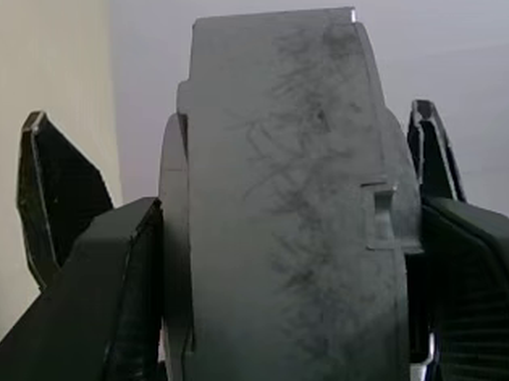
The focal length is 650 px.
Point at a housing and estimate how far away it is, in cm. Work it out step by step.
Location: (293, 257)
Endpoints: (191, 287), (407, 271)
Apparent span = √((407 - 191)² + (287 - 271)²) = 217 px
Actual span ≈ 2.8 cm
Distance from the camera = focal length × actual span / apparent span = 650 × 2.8 / 217 = 8.4 cm
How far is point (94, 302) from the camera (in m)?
0.072
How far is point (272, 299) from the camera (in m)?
0.084
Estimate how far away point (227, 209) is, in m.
0.088
